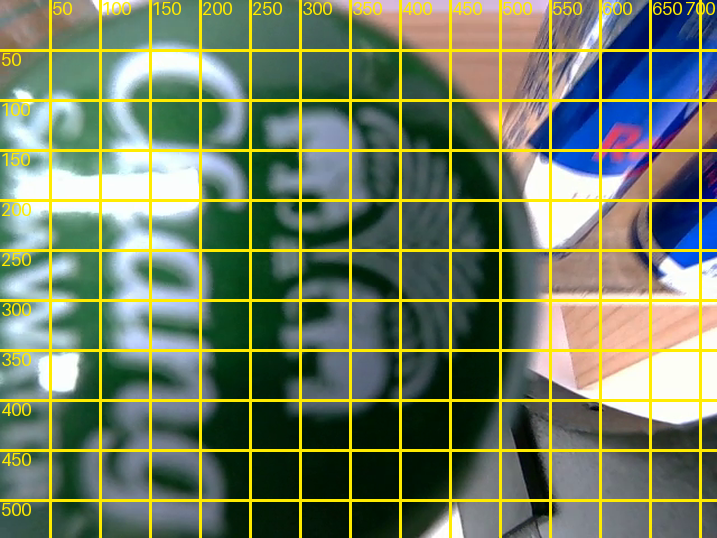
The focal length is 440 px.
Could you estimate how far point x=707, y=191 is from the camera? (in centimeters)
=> 15.9 centimetres.
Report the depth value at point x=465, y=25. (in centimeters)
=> 28.6 centimetres.
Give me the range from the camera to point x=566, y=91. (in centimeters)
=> 13.6 centimetres.
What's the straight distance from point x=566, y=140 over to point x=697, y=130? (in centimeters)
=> 14.3 centimetres.
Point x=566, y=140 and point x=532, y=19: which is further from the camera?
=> Point x=532, y=19.
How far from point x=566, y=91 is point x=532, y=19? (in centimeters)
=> 19.7 centimetres.
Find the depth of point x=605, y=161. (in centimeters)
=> 14.2 centimetres.
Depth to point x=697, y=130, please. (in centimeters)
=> 22.9 centimetres.
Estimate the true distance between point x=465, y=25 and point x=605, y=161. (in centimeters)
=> 19.2 centimetres.
